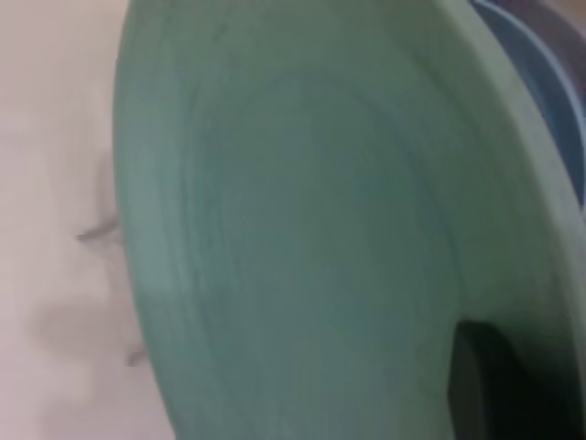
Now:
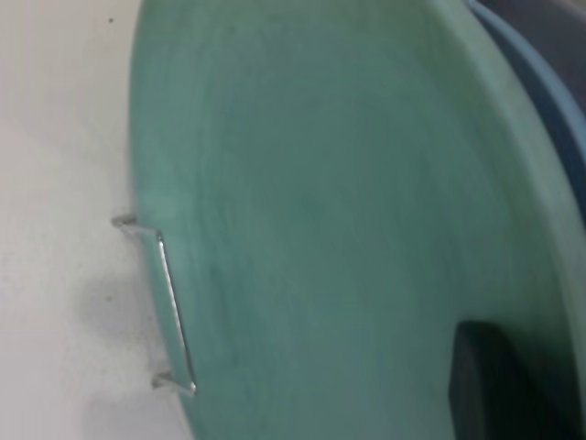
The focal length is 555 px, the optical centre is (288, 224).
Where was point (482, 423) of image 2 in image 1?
on the gripper
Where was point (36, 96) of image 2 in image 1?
out of view
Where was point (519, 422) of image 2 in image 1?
on the gripper
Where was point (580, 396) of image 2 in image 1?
on the gripper
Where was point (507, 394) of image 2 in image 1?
on the gripper
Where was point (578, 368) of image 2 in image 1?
on the gripper
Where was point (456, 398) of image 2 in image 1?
on the gripper
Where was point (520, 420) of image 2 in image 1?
on the gripper
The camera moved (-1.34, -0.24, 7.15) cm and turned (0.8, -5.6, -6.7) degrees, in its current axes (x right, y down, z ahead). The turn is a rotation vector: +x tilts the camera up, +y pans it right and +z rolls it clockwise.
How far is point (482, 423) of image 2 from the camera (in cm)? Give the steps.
Match in image 1: it moves with the camera, so can't triangulate
Estimated depth ≈ 9.0 cm
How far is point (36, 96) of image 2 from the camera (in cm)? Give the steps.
Match in image 1: out of view, so can't triangulate
Estimated depth ≈ 28.8 cm
